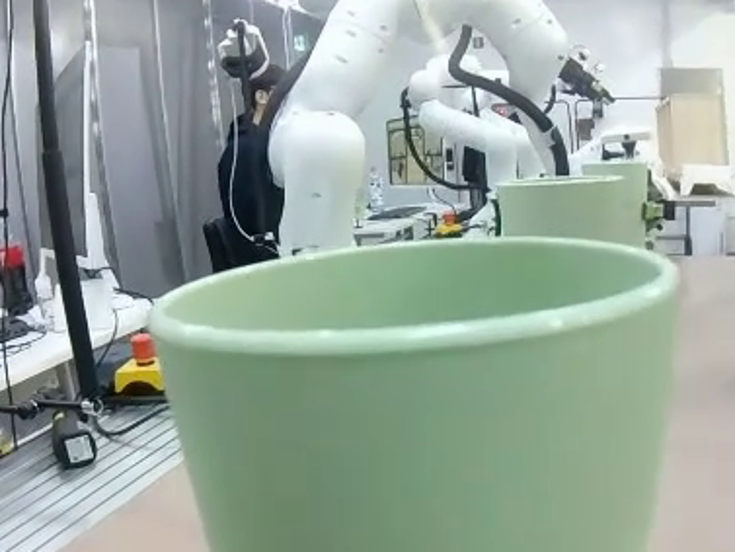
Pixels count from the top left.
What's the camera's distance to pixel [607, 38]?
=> 547.8 cm
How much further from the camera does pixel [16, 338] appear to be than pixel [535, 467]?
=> 107.1 cm
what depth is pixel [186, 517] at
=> 37.8 cm
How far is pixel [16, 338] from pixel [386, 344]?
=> 124.9 cm
